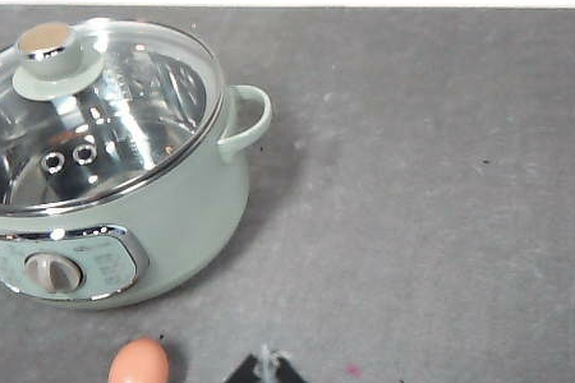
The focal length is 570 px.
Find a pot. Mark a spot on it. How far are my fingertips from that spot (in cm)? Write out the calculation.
Where the fingertips would meet: pixel (270, 367), depth ≈ 13.4 cm
Pot: pixel (128, 227), depth ≈ 40.6 cm
Forward = object depth - fingertip depth = 40.6 - 13.4 = 27.2 cm
Right of the fingertips ≈ -10.0 cm
Down from the fingertips ≈ -4.6 cm
Total distance = sqrt(forward^2 + right^2 + down^2) = sqrt(27.2^2 + (-10.0)^2 + (-4.6)^2) = 29.3 cm
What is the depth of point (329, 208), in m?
0.54
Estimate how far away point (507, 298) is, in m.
0.45
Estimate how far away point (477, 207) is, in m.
0.51
